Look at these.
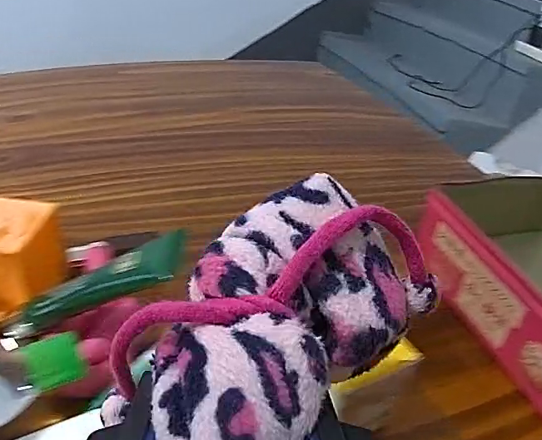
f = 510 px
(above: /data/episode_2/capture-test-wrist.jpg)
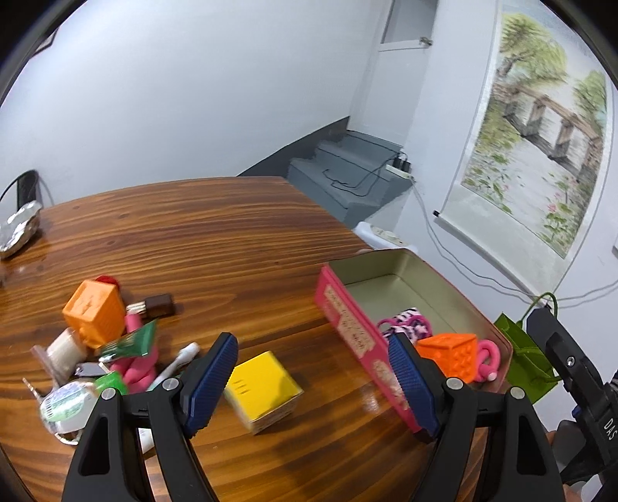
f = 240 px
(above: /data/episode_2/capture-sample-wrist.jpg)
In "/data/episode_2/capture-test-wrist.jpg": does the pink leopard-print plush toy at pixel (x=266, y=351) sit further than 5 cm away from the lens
yes
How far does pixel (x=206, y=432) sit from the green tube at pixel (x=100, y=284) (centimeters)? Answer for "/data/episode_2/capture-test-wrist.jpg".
Close to 14.5 cm.
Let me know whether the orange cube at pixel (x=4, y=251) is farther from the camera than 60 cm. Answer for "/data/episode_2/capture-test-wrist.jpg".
no
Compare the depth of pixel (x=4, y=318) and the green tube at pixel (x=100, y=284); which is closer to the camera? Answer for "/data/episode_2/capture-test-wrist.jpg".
The green tube at pixel (x=100, y=284), I think.
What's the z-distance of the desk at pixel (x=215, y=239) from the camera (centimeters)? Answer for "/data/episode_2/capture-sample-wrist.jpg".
38.4 cm.
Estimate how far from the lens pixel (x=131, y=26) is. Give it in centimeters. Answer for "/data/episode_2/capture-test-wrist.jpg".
176.7 cm, roughly.
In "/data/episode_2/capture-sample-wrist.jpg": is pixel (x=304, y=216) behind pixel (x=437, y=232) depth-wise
no
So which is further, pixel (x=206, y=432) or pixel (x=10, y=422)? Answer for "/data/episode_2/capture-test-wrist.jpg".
Pixel (x=10, y=422) lies farther out.
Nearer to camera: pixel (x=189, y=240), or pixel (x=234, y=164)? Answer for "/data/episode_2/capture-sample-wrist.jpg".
Going with pixel (x=189, y=240).
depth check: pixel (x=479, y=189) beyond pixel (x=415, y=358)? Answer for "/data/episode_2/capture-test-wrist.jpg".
yes
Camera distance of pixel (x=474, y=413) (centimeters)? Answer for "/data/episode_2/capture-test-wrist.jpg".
I'd say 25.1 cm.
